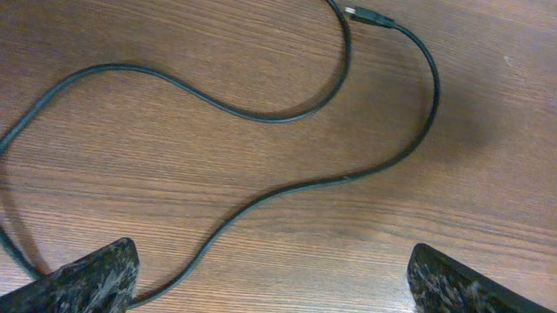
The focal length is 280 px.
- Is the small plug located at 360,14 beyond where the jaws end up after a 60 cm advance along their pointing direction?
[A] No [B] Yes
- [A] No
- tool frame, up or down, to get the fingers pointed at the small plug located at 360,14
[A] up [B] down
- [A] up
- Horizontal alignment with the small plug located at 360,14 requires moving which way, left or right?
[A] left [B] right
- [B] right
